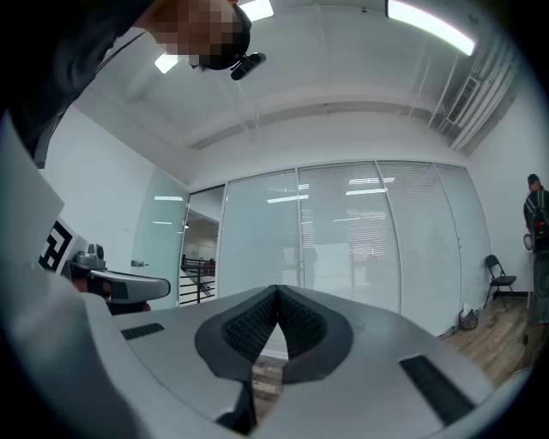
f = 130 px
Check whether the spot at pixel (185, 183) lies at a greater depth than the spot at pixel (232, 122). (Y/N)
Y
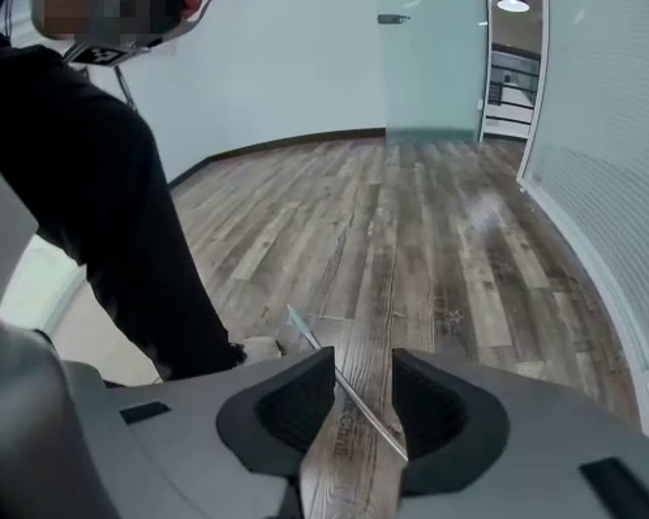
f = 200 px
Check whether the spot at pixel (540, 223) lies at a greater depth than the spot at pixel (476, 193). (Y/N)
N
